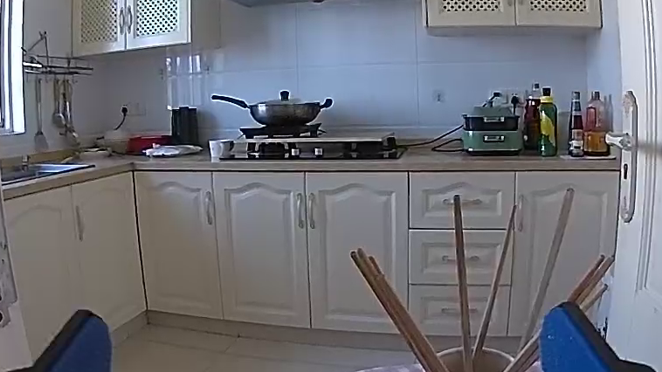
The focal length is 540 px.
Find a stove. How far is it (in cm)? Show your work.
Location: (320, 145)
Endpoints: (235, 142), (396, 142)
Span in pixels = 396 − 235 = 161 px
Physical span ≈ 70.3 cm
Depth = focal length × physical span ÷ span in pixels = 540 × 70.3 ÷ 161 = 235.8 cm
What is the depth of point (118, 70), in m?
2.894
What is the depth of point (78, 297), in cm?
189.6
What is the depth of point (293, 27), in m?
2.623
